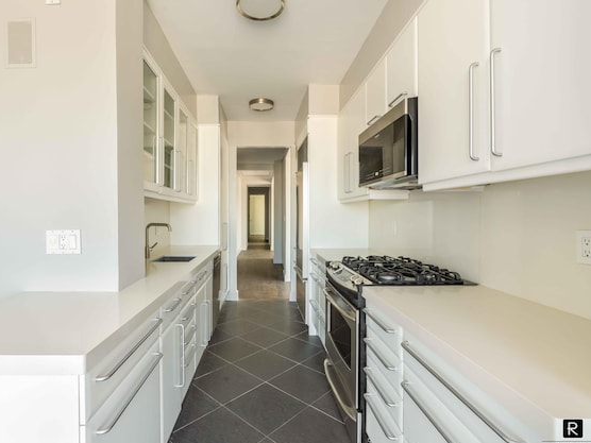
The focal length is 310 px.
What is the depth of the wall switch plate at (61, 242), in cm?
154.2
